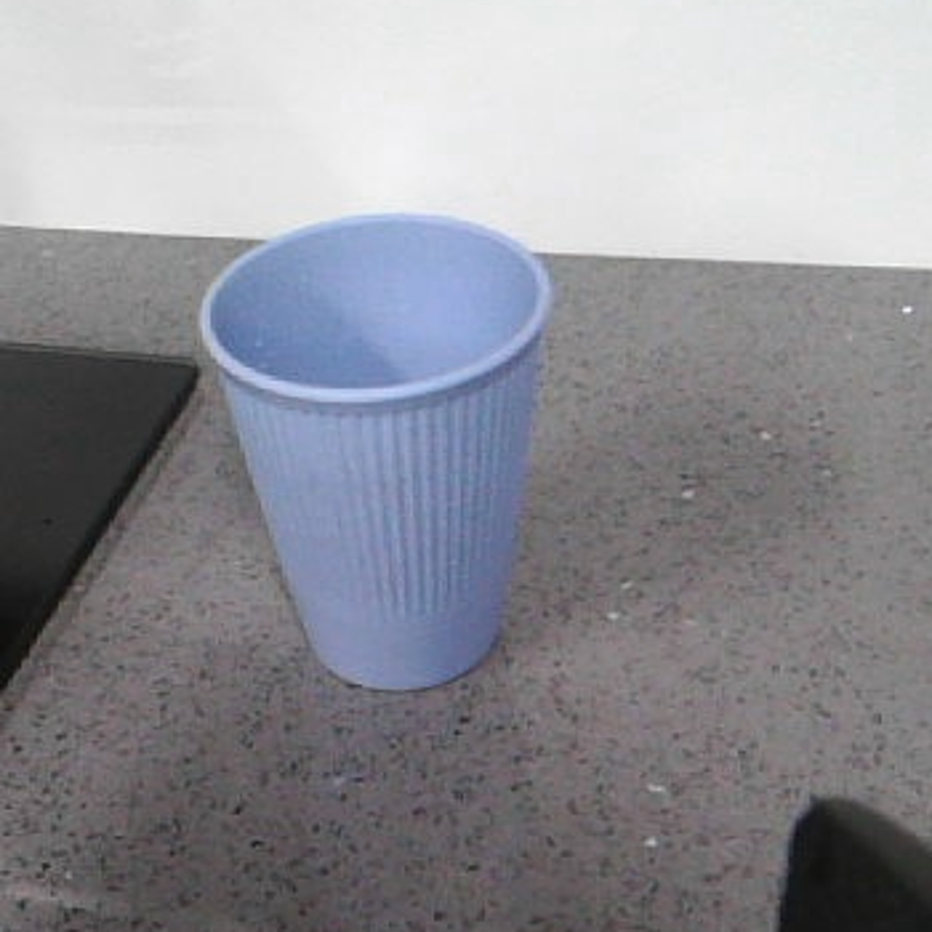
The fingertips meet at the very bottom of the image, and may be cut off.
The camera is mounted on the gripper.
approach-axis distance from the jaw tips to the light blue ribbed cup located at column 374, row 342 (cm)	24.5
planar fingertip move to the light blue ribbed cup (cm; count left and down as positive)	-0.9, -0.2
